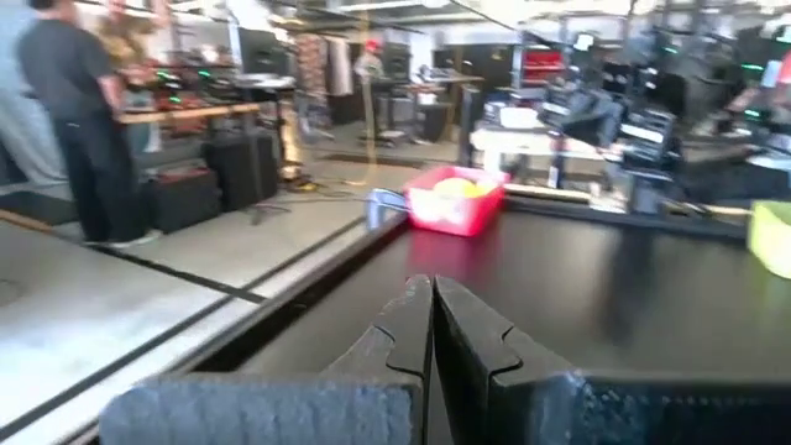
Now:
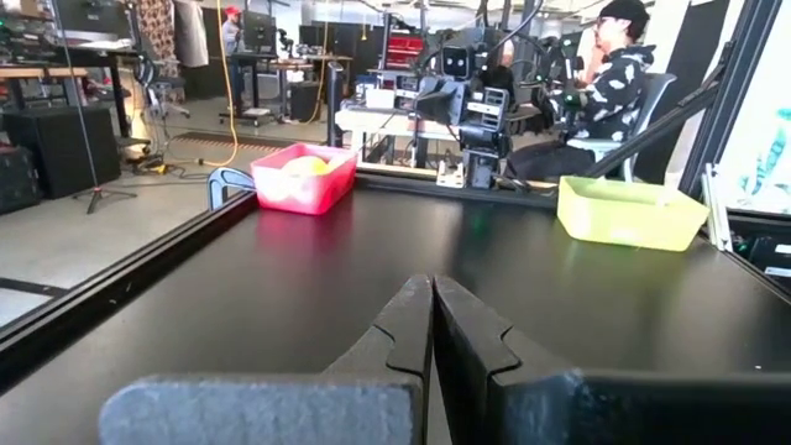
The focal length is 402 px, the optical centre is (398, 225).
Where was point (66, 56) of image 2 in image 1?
[246, 95]
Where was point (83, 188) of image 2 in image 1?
[249, 203]
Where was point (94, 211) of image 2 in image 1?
[258, 224]
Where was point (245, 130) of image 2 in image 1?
[380, 151]
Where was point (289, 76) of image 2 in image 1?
[421, 99]
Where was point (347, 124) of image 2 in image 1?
[483, 144]
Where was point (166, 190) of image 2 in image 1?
[313, 207]
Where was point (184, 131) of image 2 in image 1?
[328, 153]
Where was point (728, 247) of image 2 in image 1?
out of view
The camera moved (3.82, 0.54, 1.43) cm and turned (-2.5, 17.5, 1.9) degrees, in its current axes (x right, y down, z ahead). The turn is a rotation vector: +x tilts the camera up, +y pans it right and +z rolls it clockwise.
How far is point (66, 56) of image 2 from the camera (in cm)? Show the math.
Match in image 1: (246, 95)
Lens distortion: small
Corrected for the turn = (246, 95) rotated by (2.5, -17.5, -1.9) degrees = (71, 56)
Disparity in x = 71 - 66 = 5 px, too small to triangulate
Depth: about 299.9 cm
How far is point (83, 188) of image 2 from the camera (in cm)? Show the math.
Match in image 1: (249, 203)
Lens distortion: small
Corrected for the turn = (249, 203) rotated by (2.5, -17.5, -1.9) degrees = (84, 188)
Disparity in x = 84 - 83 = 1 px, too small to triangulate
Depth: about 286.7 cm
